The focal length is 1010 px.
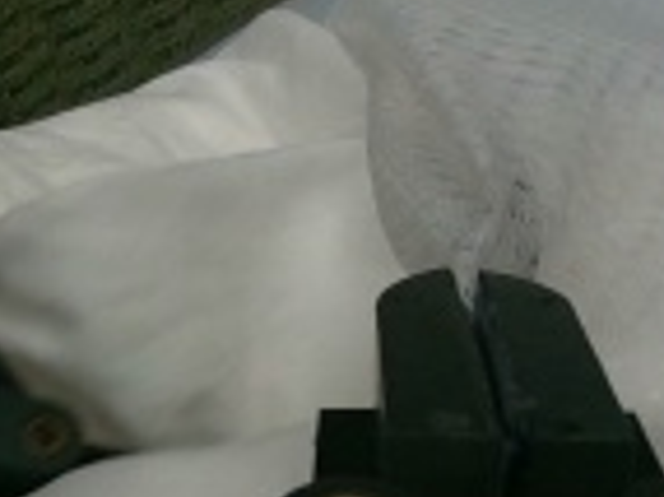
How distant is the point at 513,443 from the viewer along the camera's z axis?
0.260ft

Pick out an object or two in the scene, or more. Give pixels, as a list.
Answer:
- bunched cloth (164, 248)

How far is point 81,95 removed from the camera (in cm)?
32.6

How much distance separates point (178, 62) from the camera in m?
0.349

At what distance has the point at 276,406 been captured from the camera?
0.551 feet

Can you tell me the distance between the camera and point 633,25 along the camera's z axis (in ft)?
1.148

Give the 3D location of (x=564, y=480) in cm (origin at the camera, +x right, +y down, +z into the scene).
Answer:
(1.8, 1.8, 7.7)

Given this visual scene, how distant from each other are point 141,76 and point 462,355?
26.7 centimetres

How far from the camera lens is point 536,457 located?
76 mm

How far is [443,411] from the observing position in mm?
81

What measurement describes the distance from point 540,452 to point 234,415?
9.7 cm

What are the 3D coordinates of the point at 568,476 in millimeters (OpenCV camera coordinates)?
(18, 18, 77)

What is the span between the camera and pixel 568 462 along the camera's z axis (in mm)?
77
